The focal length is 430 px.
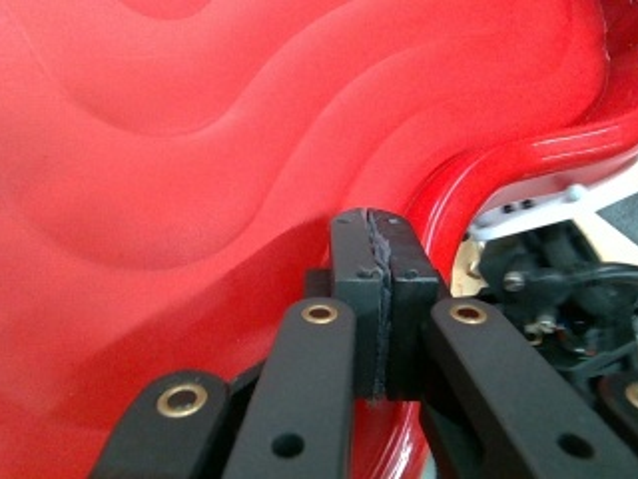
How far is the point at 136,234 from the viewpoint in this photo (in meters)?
0.093

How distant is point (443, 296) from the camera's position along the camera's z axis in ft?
0.264

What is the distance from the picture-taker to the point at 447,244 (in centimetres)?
10.0

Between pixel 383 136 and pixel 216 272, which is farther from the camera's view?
pixel 383 136

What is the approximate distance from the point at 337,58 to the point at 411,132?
3.1 centimetres

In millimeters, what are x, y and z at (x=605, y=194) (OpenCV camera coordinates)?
(98, -15, 147)

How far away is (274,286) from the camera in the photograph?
107 millimetres

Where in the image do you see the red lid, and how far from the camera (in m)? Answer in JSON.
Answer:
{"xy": [200, 180], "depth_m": 0.099}

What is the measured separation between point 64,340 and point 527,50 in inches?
6.68

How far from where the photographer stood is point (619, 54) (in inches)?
6.88

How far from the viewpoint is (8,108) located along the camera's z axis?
0.081 m

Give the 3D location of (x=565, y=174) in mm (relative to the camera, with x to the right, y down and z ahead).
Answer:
(81, -21, 141)

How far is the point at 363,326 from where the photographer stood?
80 millimetres

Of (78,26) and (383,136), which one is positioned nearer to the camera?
(78,26)

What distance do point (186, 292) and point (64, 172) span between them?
0.035 m

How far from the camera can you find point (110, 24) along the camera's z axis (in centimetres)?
9.0

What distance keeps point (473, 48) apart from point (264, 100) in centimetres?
8.0

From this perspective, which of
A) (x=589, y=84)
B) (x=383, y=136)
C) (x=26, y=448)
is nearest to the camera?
(x=26, y=448)
